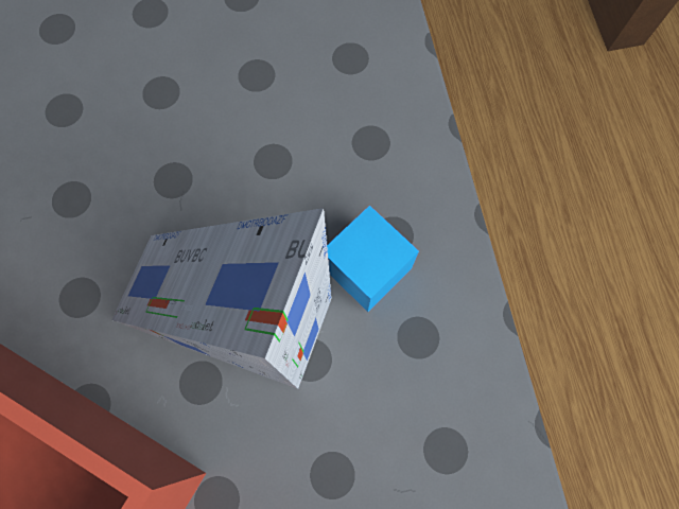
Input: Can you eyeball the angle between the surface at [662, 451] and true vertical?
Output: 90 degrees.
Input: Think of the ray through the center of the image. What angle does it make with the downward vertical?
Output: 16 degrees.
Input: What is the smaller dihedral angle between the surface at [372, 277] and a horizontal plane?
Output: 0 degrees.
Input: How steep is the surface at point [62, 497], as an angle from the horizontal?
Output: 0 degrees.
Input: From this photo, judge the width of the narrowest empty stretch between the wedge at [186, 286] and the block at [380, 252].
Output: 0.7 centimetres.
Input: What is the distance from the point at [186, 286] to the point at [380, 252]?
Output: 7.8 centimetres.
